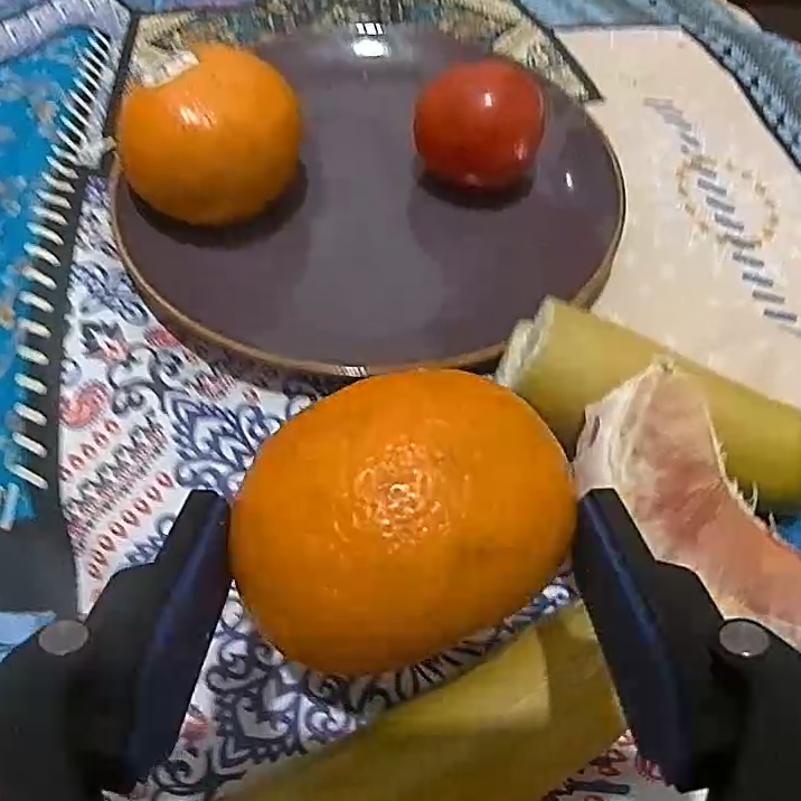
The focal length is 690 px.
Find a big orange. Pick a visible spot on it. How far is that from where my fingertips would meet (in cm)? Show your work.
Where the fingertips would meet: pixel (407, 505), depth: about 13.1 cm
Big orange: pixel (403, 520), depth: about 9.6 cm
Forward = object depth - fingertip depth = 9.6 - 13.1 = -3.5 cm
Right of the fingertips: about 0.0 cm
Down from the fingertips: about -0.7 cm
Distance = sqrt(forward^2 + right^2 + down^2) = sqrt((-3.5)^2 + 0.0^2 + (-0.7)^2) = 3.6 cm
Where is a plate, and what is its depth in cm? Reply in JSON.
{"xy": [361, 300], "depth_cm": 23.2}
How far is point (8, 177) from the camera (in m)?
0.253
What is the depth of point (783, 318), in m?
0.253
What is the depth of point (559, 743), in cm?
12.8
